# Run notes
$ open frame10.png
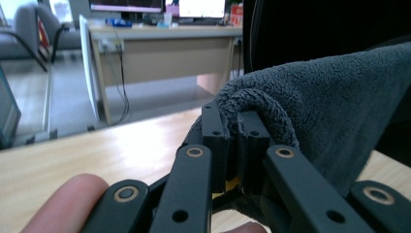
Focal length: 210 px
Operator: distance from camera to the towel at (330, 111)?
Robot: Relative to the camera, the towel at (330, 111) sits at a depth of 0.13 metres.
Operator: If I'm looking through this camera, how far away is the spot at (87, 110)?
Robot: Relative to the camera, the spot at (87, 110) sits at a depth of 1.91 metres.
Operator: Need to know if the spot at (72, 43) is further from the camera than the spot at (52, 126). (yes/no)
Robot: yes
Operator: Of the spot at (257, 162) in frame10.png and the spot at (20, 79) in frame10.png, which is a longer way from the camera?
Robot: Comparing the spot at (20, 79) in frame10.png and the spot at (257, 162) in frame10.png, the more distant object is the spot at (20, 79) in frame10.png.
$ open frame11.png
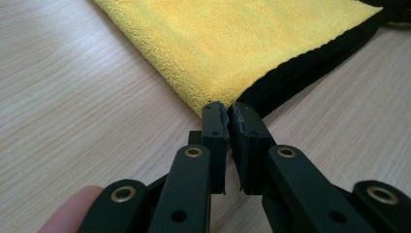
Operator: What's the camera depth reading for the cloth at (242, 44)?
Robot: The camera sees the cloth at (242, 44) at a depth of 0.15 metres.
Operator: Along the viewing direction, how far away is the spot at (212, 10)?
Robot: Seen from the camera, the spot at (212, 10) lies at a depth of 0.17 metres.
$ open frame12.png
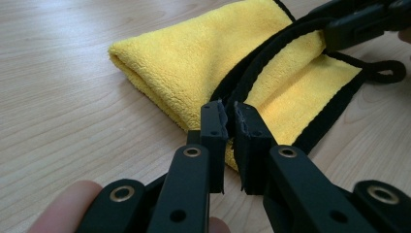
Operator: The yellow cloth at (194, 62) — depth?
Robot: In this image, the depth of the yellow cloth at (194, 62) is roughly 0.15 metres.
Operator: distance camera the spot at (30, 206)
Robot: Looking through the camera, the spot at (30, 206) is about 0.10 metres away.
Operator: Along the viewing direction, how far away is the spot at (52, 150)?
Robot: The spot at (52, 150) is at a depth of 0.12 metres.
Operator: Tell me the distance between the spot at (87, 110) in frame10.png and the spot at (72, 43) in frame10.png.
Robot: The spot at (87, 110) in frame10.png and the spot at (72, 43) in frame10.png are 1.70 metres apart.
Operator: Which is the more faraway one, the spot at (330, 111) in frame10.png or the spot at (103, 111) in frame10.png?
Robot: Of the spot at (330, 111) in frame10.png and the spot at (103, 111) in frame10.png, the camera is farther from the spot at (103, 111) in frame10.png.
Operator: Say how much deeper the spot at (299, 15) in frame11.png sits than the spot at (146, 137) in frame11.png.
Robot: The spot at (299, 15) in frame11.png is farther from the camera than the spot at (146, 137) in frame11.png by 0.05 metres.
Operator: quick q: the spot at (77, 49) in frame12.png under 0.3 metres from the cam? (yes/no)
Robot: yes
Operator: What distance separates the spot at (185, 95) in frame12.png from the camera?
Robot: As far as I can tell, the spot at (185, 95) in frame12.png is 0.12 metres from the camera.
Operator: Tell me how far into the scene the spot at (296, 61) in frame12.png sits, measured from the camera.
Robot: Seen from the camera, the spot at (296, 61) in frame12.png lies at a depth of 0.17 metres.
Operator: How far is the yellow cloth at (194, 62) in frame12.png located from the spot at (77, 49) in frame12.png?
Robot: The estimated distance from the spot at (77, 49) in frame12.png to the yellow cloth at (194, 62) in frame12.png is 0.11 metres.
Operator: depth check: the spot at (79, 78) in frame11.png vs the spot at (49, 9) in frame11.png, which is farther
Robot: Between the spot at (79, 78) in frame11.png and the spot at (49, 9) in frame11.png, the one lying at greater depth is the spot at (49, 9) in frame11.png.
